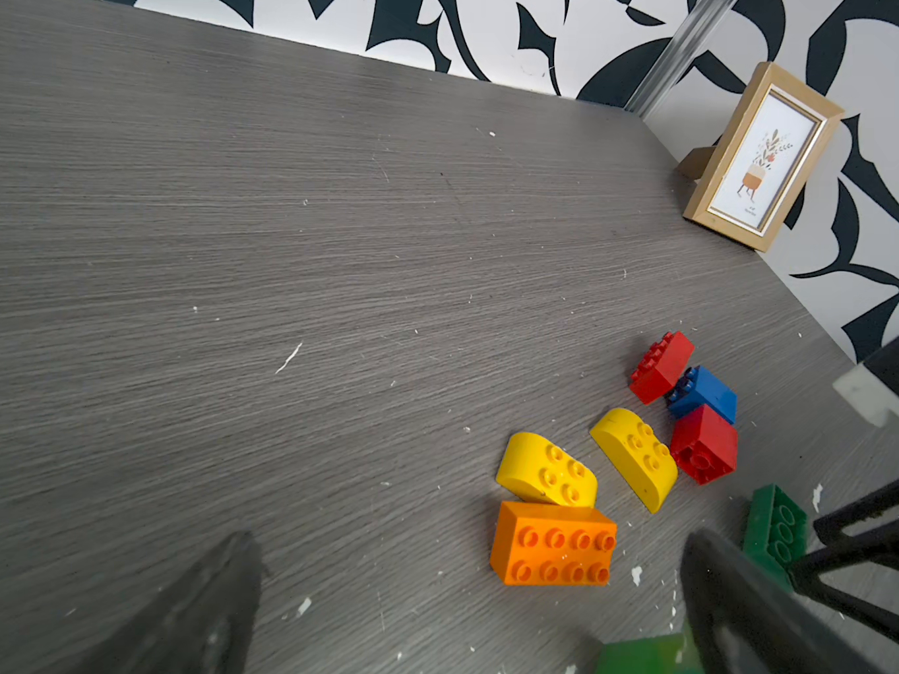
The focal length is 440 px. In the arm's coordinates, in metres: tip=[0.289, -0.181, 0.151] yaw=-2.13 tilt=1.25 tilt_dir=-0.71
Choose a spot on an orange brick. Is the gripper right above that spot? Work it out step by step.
Orange brick: at (554, 544)
Spot straight below the gripper: (331, 652)
Gap right in the picture ≈ 0.098 m
Gap up in the picture ≈ 0.044 m
Picture right, in the arm's axes = (cos(yaw), sin(yaw)) = (cos(-2.13), sin(-2.13)) = (-0.531, -0.848)
Picture up, in the arm's axes = (-sin(yaw), cos(yaw)) = (0.848, -0.531)
Move = gap right · picture right + gap up · picture up = 0.098 · (-0.531, -0.848) + 0.044 · (0.848, -0.531) = (-0.015, -0.106) m
Target = tip + move = (0.289, -0.181) + (-0.015, -0.106) = (0.274, -0.287) m
Length of the move = √((-0.015)² + (-0.106)²) = 0.107 m
Lined up (within 0.02 m)? 0.107 ≥ 0.02, so no
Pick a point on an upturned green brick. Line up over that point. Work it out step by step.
Upturned green brick: at (774, 533)
Spot straight below the gripper: (331, 652)
Gap right in the picture ≈ 0.290 m
Gap up in the picture ≈ 0.075 m
Picture right, in the arm's axes = (cos(yaw), sin(yaw)) = (cos(-2.13), sin(-2.13)) = (-0.531, -0.848)
Picture up, in the arm's axes = (-sin(yaw), cos(yaw)) = (0.848, -0.531)
Move = gap right · picture right + gap up · picture up = 0.290 · (-0.531, -0.848) + 0.075 · (0.848, -0.531) = (-0.090, -0.286) m
Target = tip + move = (0.289, -0.181) + (-0.090, -0.286) = (0.199, -0.467) m
Length of the move = √((-0.090)² + (-0.286)²) = 0.300 m
Lined up to begin with (within 0.02 m)? 0.300 ≥ 0.02, so no
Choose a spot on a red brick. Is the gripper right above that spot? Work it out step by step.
Red brick: at (661, 367)
Spot straight below the gripper: (331, 652)
Gap right in the picture ≈ 0.211 m
Gap up in the picture ≈ 0.174 m
Picture right, in the arm's axes = (cos(yaw), sin(yaw)) = (cos(-2.13), sin(-2.13)) = (-0.531, -0.848)
Picture up, in the arm's axes = (-sin(yaw), cos(yaw)) = (0.848, -0.531)
Move = gap right · picture right + gap up · picture up = 0.211 · (-0.531, -0.848) + 0.174 · (0.848, -0.531) = (0.036, -0.271) m
Target = tip + move = (0.289, -0.181) + (0.036, -0.271) = (0.325, -0.452) m
Length of the move = √(0.036² + (-0.271)²) = 0.273 m
Lined up (within 0.02 m)? 0.273 ≥ 0.02, so no
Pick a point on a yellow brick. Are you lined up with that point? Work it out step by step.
Yellow brick: at (546, 472)
Spot straight below the gripper: (331, 652)
Gap right in the picture ≈ 0.101 m
Gap up in the picture ≈ 0.081 m
Picture right, in the arm's axes = (cos(yaw), sin(yaw)) = (cos(-2.13), sin(-2.13)) = (-0.531, -0.848)
Picture up, in the arm's axes = (-sin(yaw), cos(yaw)) = (0.848, -0.531)
Move = gap right · picture right + gap up · picture up = 0.101 · (-0.531, -0.848) + 0.081 · (0.848, -0.531) = (0.015, -0.129) m
Target = tip + move = (0.289, -0.181) + (0.015, -0.129) = (0.304, -0.310) m
Length of the move = √(0.015² + (-0.129)²) = 0.130 m
Lined up (within 0.02 m)? 0.130 ≥ 0.02, so no
